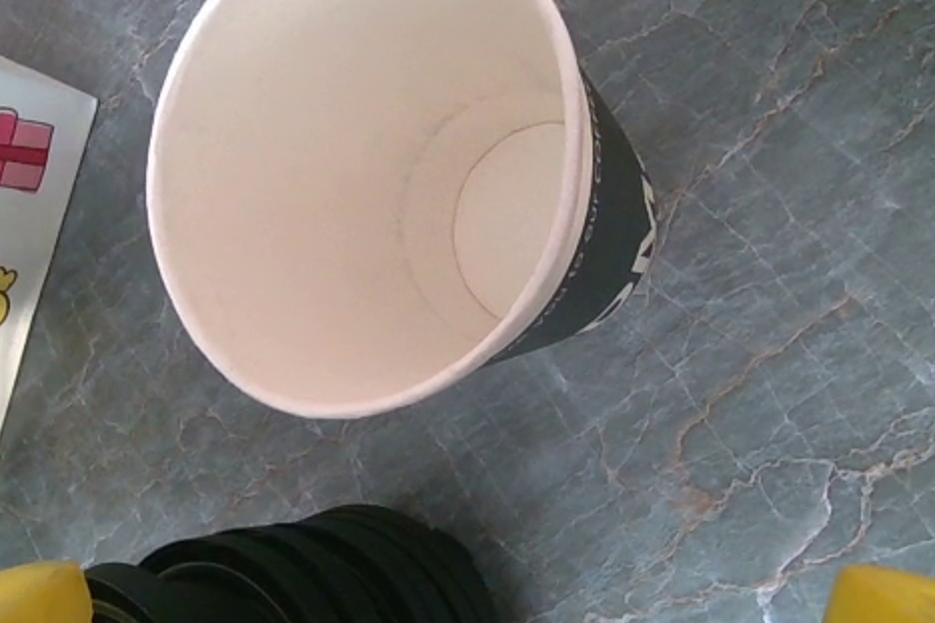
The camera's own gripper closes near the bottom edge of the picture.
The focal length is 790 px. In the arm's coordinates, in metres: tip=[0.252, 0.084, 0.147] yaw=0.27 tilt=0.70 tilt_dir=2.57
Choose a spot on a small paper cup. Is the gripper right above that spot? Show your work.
Small paper cup: pixel (369, 155)
Where the gripper would land: (700, 457)
Gap right in the image ≈ -0.064 m
Gap up in the image ≈ 0.077 m
Image right, in the arm's axes = (cos(yaw), sin(yaw)) = (cos(0.27), sin(0.27)) = (0.964, 0.267)
Image up, in the arm's axes = (-sin(yaw), cos(yaw)) = (-0.267, 0.964)
Move = gap right × image right + gap up × image up = -0.064 × (0.964, 0.267) + 0.077 × (-0.267, 0.964) = (-0.082, 0.057) m
Goal = tip + move = (0.252, 0.084) + (-0.082, 0.057) = (0.170, 0.141) m
Length of the move = √((-0.082)² + 0.057²) = 0.100 m
Lined up (within 0.02 m)? 0.100 ≥ 0.02, so no
